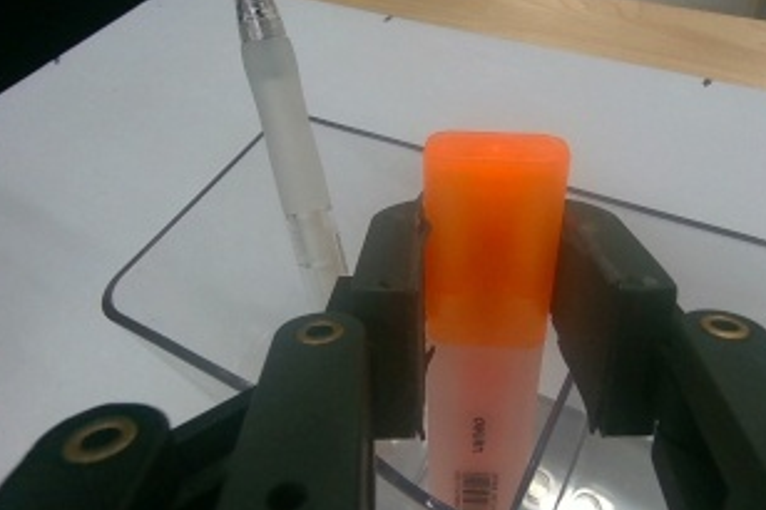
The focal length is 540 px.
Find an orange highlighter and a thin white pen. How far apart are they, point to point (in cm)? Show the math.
Orange highlighter: pixel (493, 172), depth ≈ 9.4 cm
Thin white pen: pixel (272, 68), depth ≈ 11.7 cm
Offset across the image ≈ 5.3 cm
Depth offset = 11.7 − 9.4 = 2.3 cm
Straight-line distance = √(offset across the image² + depth offset²) = √(5.3² + 2.3²) = 5.8 cm
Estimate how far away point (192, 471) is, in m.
0.07
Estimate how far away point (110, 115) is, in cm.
32.3
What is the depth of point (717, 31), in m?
0.34
